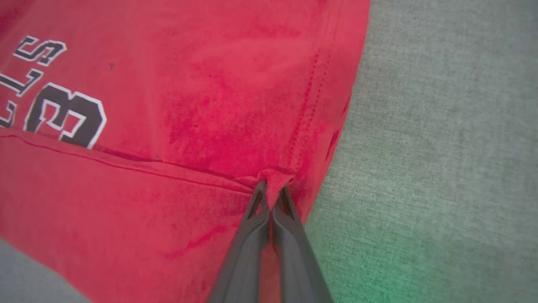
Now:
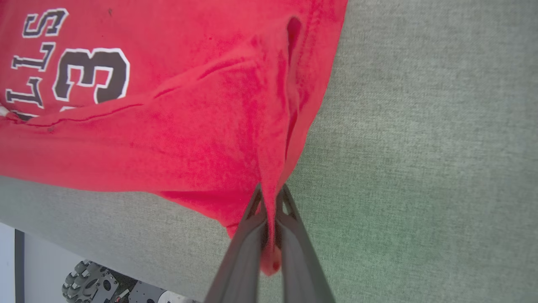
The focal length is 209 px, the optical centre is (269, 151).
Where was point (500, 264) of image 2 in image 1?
out of view
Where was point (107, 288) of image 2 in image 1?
out of view
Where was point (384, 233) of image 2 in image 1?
out of view
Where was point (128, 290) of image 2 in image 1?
out of view
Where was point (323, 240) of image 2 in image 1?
out of view
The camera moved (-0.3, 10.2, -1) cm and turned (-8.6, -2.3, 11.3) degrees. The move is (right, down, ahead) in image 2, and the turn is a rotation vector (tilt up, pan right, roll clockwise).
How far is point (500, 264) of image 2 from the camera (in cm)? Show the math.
Match in image 1: out of view, so can't triangulate
Estimated depth ≈ 9.5 cm
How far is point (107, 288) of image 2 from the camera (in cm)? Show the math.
Match in image 1: out of view, so can't triangulate
Estimated depth ≈ 40.7 cm
